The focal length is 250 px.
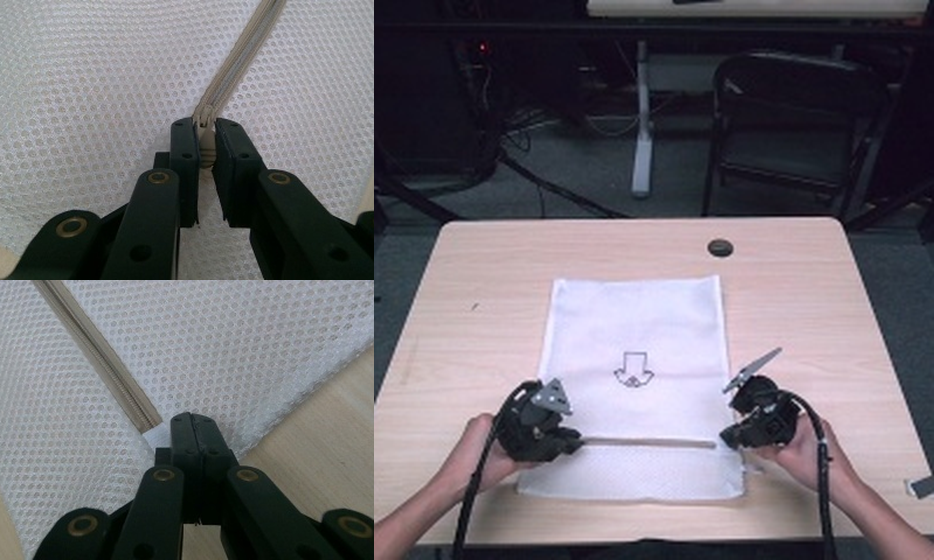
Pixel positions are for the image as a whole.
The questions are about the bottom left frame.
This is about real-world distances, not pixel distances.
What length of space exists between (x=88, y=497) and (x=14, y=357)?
0.085 meters

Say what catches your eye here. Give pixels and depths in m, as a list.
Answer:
- zipper (97, 355): 0.122 m

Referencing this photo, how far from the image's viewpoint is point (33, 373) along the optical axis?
0.125 metres

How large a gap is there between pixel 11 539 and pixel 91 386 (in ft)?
0.280

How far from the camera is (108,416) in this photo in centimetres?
11.7

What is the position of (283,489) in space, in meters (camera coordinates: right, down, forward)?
(0.039, 0.028, 0.107)

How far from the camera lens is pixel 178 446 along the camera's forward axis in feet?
0.254

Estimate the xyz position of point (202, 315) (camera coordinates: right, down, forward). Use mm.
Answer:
(7, -48, 118)

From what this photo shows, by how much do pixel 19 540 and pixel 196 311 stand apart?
0.459 ft

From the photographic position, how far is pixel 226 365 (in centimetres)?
11.3

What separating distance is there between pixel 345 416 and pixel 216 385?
2.10 inches

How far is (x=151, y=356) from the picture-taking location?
0.118 metres

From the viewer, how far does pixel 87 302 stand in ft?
0.415

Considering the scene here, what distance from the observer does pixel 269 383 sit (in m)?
0.110

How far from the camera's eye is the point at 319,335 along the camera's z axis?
109mm
